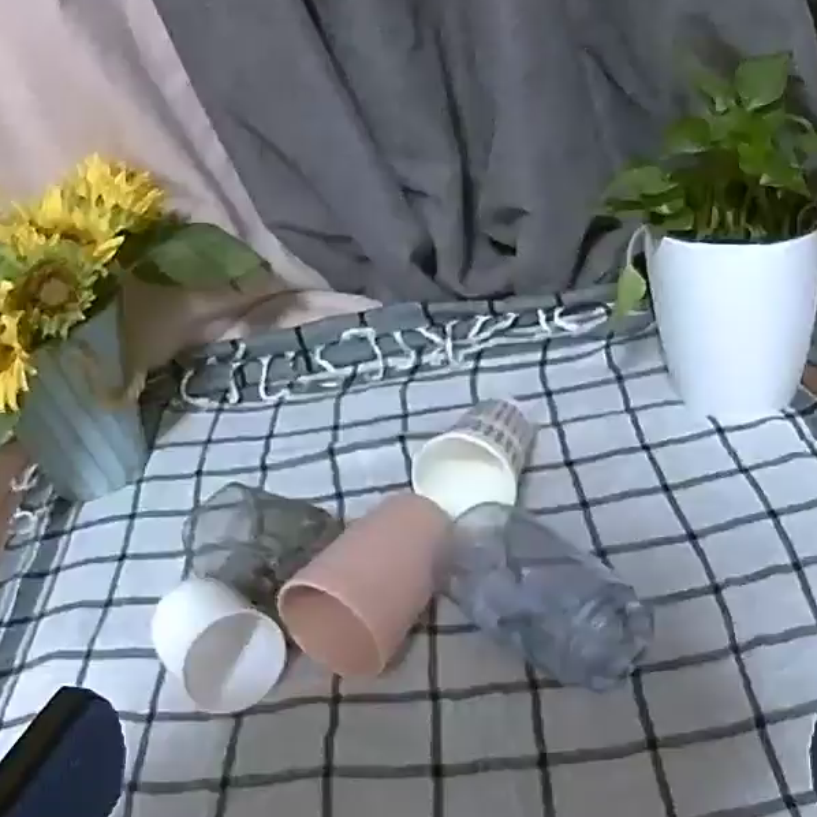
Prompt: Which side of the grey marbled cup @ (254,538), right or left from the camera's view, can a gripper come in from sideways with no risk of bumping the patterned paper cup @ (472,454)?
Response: Left.

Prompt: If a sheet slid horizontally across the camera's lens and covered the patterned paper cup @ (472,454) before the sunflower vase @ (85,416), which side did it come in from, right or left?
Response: Right.

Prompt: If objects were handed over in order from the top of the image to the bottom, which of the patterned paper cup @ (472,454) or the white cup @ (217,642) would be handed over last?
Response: The white cup.

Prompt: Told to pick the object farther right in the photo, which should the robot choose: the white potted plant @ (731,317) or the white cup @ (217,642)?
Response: The white potted plant.

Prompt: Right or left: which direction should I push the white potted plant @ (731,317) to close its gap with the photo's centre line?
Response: Left.

